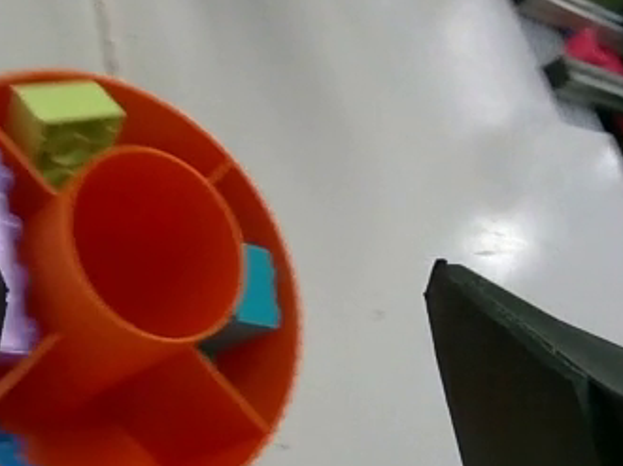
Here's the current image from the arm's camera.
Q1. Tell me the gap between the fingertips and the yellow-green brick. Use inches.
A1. 4.4

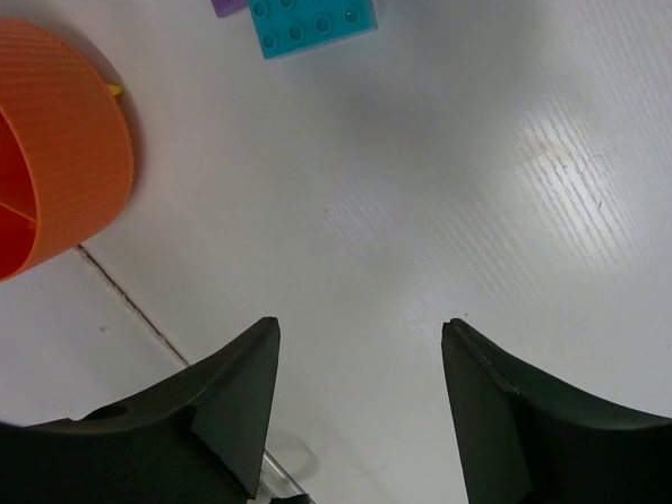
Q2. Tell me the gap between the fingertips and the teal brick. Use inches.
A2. 7.0

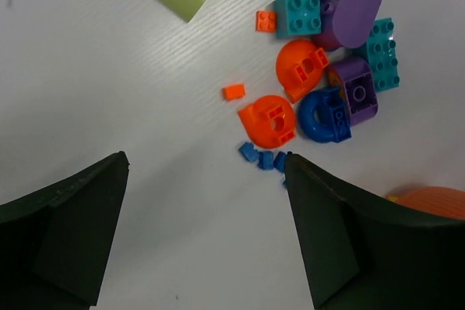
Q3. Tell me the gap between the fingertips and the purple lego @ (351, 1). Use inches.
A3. 7.3

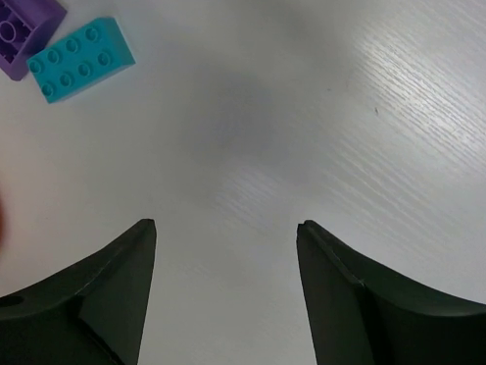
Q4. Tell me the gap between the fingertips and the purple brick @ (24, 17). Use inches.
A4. 7.7

